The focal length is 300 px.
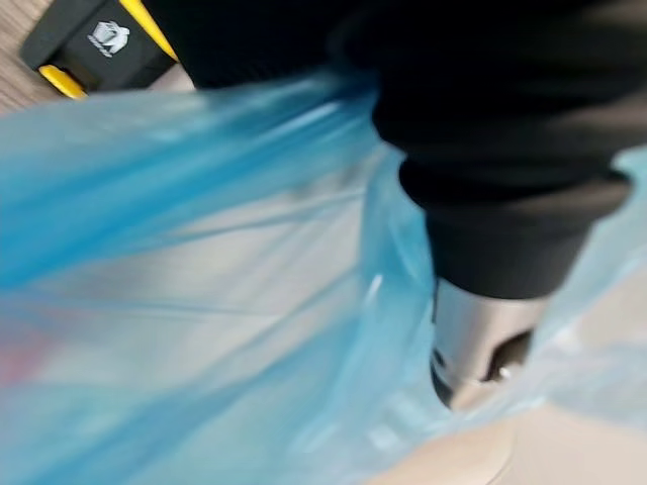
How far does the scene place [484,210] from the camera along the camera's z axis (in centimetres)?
8.0

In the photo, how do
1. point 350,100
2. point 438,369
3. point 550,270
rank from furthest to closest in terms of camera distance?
point 438,369 → point 350,100 → point 550,270

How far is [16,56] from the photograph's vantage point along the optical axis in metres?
0.879

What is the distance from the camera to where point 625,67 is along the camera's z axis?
0.113 m

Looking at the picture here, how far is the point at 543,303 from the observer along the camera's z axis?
123mm

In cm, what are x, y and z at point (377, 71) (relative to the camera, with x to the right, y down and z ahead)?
(1.8, -7.2, 12.2)

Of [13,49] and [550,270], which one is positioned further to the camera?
[13,49]

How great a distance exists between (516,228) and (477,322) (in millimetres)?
55

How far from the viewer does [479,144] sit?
0.330 ft

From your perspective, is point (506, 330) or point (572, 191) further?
point (506, 330)

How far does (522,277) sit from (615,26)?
0.088m

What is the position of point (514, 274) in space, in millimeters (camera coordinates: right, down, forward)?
(58, 8, 98)

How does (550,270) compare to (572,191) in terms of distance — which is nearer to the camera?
(572,191)

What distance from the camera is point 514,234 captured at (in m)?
0.084

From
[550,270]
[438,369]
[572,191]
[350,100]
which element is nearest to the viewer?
[572,191]

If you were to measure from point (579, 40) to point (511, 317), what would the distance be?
103 millimetres

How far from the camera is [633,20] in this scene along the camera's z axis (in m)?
0.095

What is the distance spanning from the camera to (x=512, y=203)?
0.078 metres

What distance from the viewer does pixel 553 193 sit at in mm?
76

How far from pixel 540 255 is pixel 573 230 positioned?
1.1 cm

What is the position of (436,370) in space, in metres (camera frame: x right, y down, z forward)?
(0.064, 0.074, 0.189)

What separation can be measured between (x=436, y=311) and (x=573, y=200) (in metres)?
0.071

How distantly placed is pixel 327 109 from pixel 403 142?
3.8 centimetres
